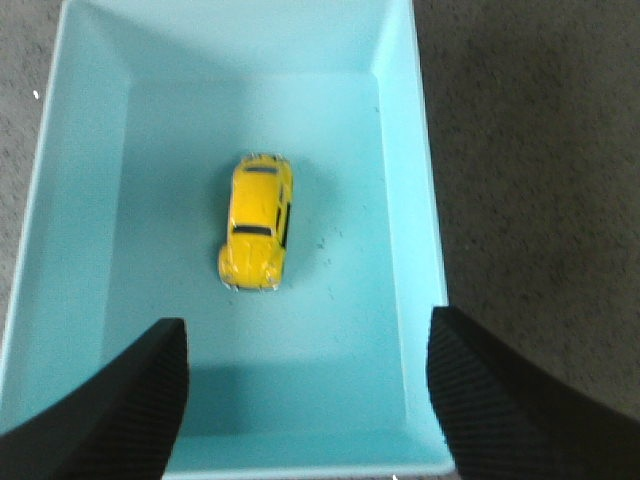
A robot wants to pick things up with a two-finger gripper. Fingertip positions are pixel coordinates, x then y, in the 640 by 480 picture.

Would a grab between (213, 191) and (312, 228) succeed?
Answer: Yes

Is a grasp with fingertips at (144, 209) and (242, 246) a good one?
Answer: No

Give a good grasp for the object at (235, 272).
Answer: [[220, 221], [303, 227]]

